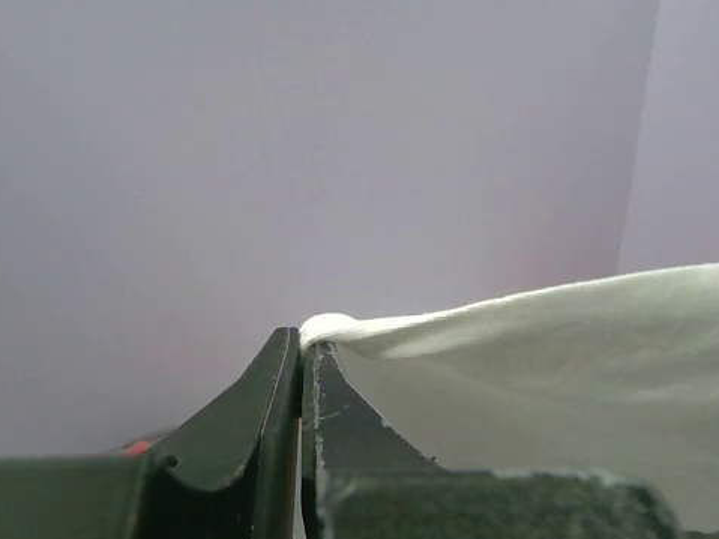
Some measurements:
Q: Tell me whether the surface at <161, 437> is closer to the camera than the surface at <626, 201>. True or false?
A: True.
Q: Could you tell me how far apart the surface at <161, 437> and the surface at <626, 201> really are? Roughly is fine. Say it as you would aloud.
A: Nine hundred eighteen millimetres.
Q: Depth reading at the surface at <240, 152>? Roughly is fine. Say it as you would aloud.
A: Seven hundred fifty-nine millimetres.
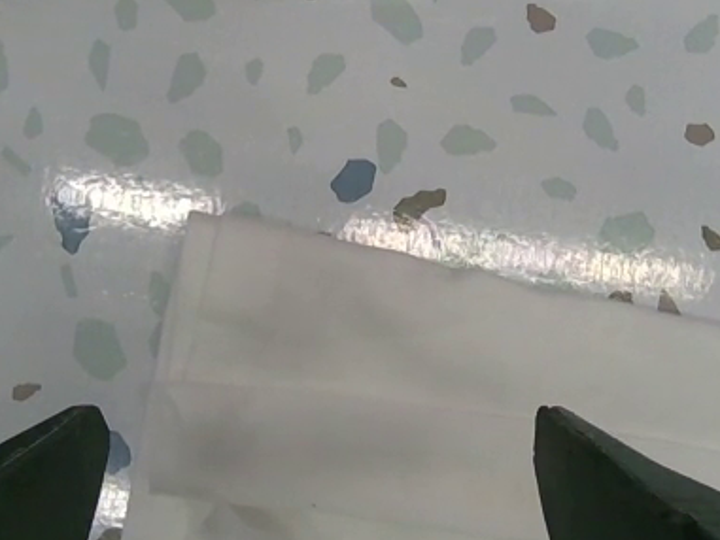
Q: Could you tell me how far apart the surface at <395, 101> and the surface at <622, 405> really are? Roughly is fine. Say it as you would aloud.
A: One hundred twenty-three millimetres.
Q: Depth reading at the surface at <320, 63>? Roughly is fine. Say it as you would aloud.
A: Two hundred thirty-eight millimetres.
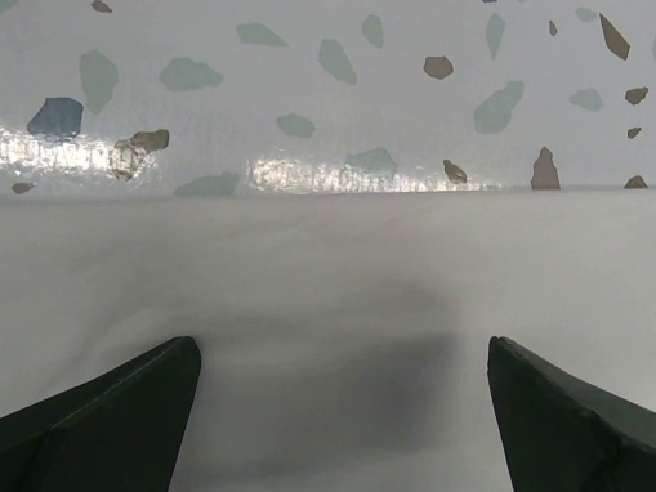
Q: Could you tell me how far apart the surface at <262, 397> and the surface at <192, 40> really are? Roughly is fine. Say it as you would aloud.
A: One hundred eleven millimetres.
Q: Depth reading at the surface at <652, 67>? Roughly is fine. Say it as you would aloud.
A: One hundred eighty-one millimetres.
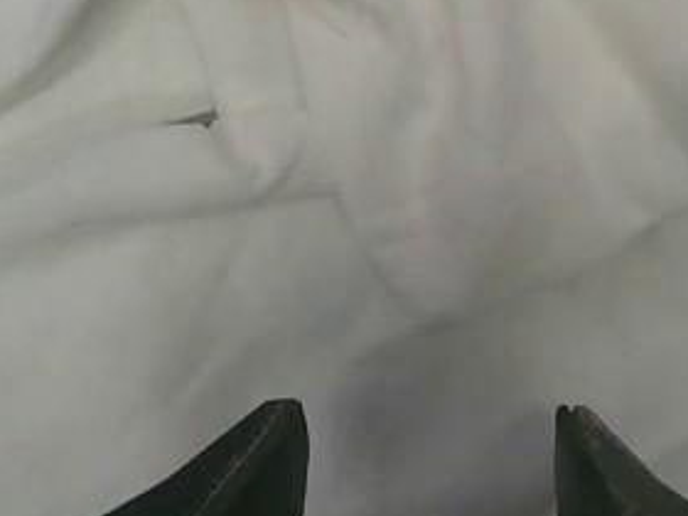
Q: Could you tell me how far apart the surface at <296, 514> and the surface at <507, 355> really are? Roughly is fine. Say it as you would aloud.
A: Fifty-one millimetres.
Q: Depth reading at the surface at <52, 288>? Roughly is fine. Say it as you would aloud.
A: One hundred seventy-six millimetres.
